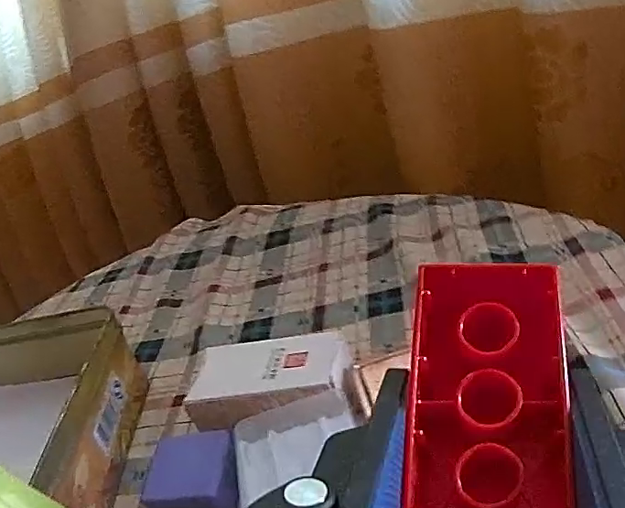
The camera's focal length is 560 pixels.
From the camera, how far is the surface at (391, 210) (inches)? 16.1 in.
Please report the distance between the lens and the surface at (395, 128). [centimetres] 49.4 cm.
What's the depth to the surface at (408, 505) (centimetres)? 9.8 cm.
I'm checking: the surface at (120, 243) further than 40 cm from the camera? Yes.
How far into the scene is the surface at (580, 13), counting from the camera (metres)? 0.367 m.
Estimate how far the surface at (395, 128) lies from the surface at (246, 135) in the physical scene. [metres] 0.182 m.
